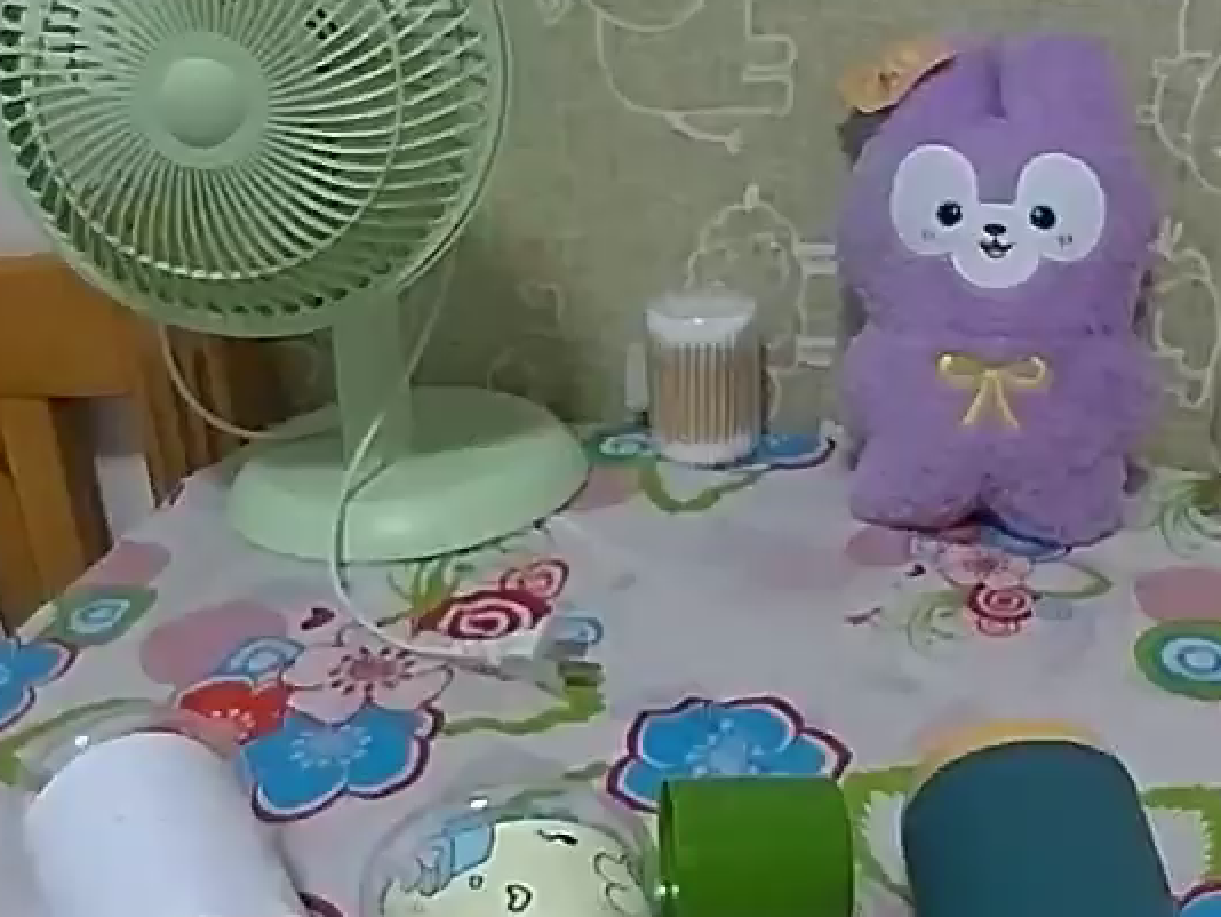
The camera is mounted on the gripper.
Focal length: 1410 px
Input: In OpenGL-style texture coordinates with v = 0 at the bottom of the image, which has the smaller v, the purple plush seen at (995, 220) or the green fan seen at (245, 44)?
Output: the purple plush
Input: Splitting the picture with one vertical line so the green fan seen at (245, 44) and the purple plush seen at (995, 220) land on different sides, which side gets the green fan seen at (245, 44): right or left?
Output: left
Input: In a list sorted by decreasing x-coordinate, would an object exactly at the image centre come before or after the green fan seen at (245, 44)?
Output: before
